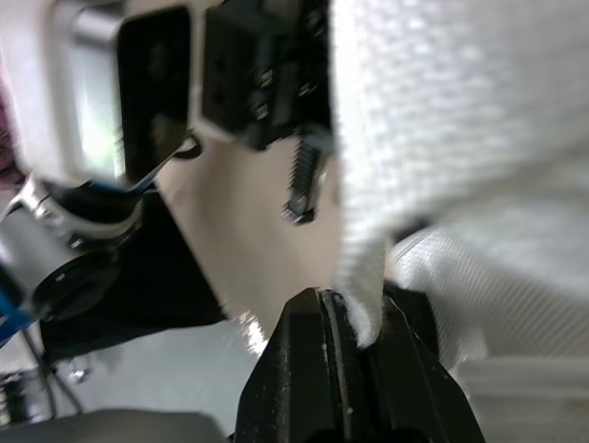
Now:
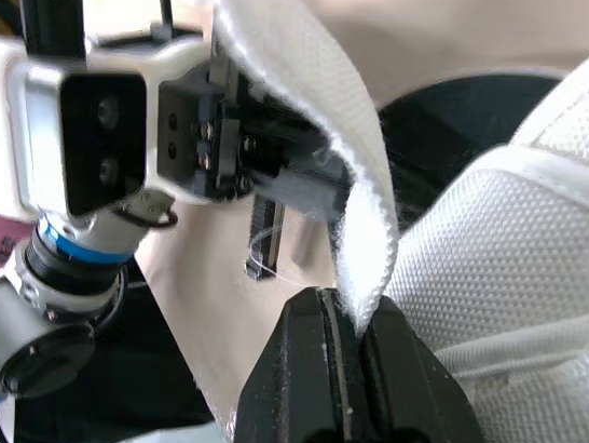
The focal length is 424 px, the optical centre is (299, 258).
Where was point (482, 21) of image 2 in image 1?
out of view
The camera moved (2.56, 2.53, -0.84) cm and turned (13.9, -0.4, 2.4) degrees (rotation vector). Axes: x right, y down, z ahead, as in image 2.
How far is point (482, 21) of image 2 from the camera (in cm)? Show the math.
In image 1: out of view, so can't triangulate
Depth ≈ 15.7 cm
